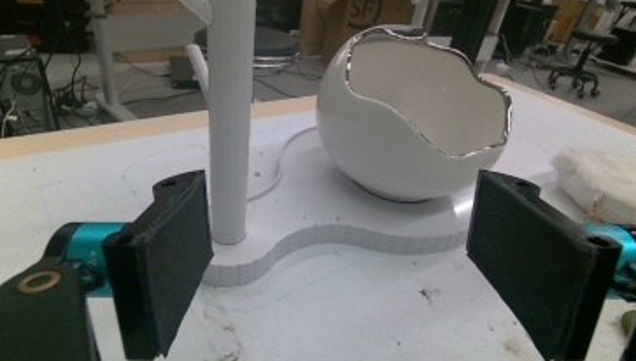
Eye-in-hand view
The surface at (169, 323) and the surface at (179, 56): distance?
I get 97.0 inches.
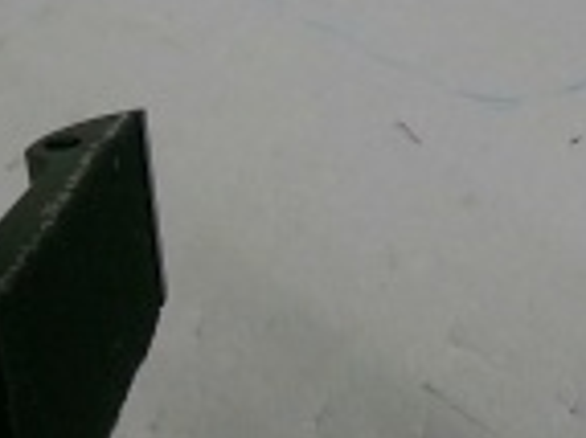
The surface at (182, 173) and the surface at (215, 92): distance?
I get 0.9 inches.
